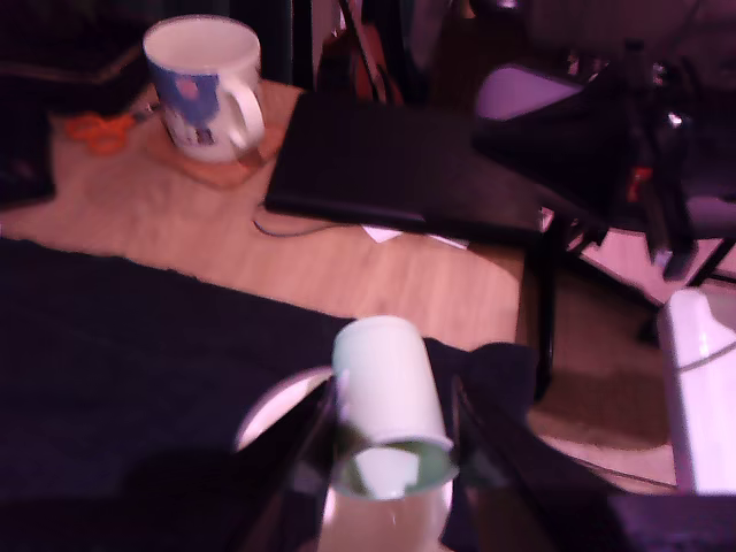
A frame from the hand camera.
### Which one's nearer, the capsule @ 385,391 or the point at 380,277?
It's the capsule @ 385,391.

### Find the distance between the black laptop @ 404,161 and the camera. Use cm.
Estimated at 41.2 cm.

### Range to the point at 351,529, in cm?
Close to 19.6 cm.

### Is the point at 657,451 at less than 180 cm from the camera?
Yes

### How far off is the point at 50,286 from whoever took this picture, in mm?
Looks like 296 mm.

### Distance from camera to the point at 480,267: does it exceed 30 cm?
Yes

